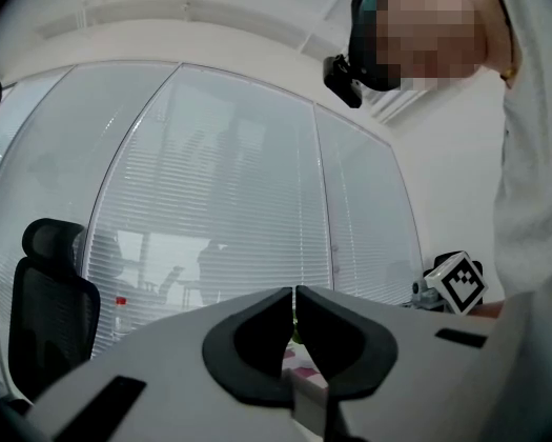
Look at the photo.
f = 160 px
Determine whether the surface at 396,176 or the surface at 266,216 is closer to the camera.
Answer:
the surface at 266,216
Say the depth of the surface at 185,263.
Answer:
about 22.3 inches
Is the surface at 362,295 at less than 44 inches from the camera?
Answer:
yes
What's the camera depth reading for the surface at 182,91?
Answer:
about 28.8 inches
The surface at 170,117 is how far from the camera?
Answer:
about 26.6 inches
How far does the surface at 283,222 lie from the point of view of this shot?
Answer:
about 29.7 inches
